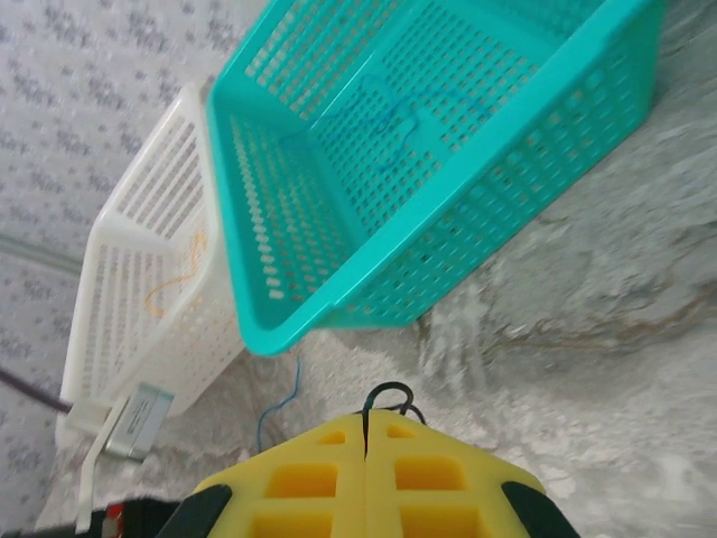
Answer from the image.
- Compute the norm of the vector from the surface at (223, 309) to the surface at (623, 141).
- 29.1 cm
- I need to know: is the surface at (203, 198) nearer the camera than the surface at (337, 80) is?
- No
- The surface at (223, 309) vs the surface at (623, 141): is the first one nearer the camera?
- No
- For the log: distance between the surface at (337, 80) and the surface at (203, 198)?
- 26.2 cm
